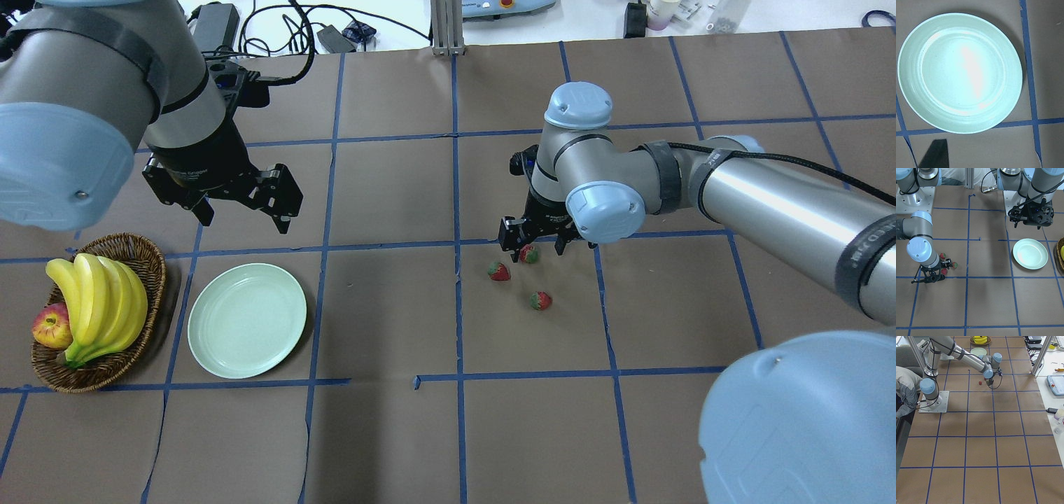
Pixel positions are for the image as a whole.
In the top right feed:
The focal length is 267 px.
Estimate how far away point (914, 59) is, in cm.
42.4
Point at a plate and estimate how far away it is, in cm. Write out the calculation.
Position in the image: (960, 74)
Opposite edges: (897, 73), (1022, 73)
Apparent size = 1022 - 897 = 125 px
Real size: about 19.7 cm
Distance = focal length * real size / apparent size = 267 * 19.7 / 125 = 42.1 cm
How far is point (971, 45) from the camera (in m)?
0.416
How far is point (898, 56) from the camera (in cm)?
43.9
